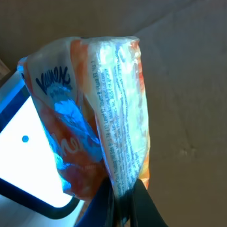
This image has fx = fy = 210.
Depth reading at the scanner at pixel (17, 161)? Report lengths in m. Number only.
0.111

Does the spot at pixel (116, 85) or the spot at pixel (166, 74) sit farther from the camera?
spot at pixel (166, 74)

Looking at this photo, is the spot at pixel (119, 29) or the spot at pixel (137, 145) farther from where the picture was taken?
spot at pixel (119, 29)

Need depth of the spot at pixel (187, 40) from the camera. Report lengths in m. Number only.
0.177

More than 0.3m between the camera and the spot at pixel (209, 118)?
no

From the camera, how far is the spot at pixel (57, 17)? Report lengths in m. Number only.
0.195

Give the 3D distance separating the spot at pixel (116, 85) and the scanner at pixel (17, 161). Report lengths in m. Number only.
0.072

